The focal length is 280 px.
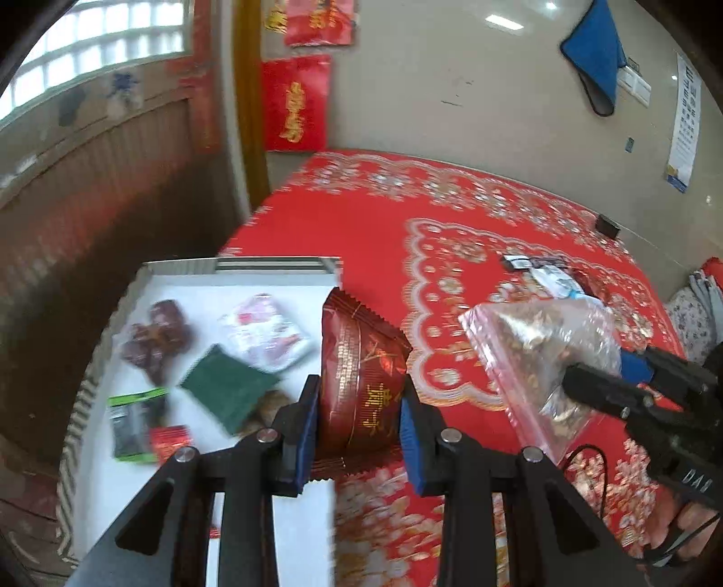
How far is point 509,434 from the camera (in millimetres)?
185

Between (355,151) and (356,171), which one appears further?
(355,151)

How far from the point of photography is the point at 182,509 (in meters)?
0.044

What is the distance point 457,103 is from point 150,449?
0.772 m

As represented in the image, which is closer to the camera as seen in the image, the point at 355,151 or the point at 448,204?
the point at 448,204

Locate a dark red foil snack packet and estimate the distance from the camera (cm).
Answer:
[362, 361], 10.5 cm

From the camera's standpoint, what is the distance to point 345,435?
97 millimetres

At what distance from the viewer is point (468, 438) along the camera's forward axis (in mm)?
75

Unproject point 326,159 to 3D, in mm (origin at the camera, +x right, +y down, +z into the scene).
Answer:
(-66, -330, 539)

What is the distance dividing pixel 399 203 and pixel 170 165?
1.386 ft

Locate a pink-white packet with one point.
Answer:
(265,332)

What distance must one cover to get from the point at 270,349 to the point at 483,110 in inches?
26.70

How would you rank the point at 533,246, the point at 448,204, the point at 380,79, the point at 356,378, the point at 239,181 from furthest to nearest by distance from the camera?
1. the point at 239,181
2. the point at 380,79
3. the point at 448,204
4. the point at 533,246
5. the point at 356,378

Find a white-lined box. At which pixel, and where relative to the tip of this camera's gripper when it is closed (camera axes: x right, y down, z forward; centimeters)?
(190, 271), offset (-17.6, -7.7, 12.4)

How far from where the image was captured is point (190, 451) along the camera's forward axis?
2.57 inches

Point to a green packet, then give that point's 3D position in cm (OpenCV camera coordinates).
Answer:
[228, 383], at (-9.0, 5.1, 17.4)

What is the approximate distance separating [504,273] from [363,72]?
542 mm

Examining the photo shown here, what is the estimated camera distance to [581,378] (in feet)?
0.319

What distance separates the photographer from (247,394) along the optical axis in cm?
16.4

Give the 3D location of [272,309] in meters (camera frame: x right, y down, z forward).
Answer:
(-0.072, -0.001, 0.228)

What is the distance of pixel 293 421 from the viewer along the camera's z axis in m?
0.087
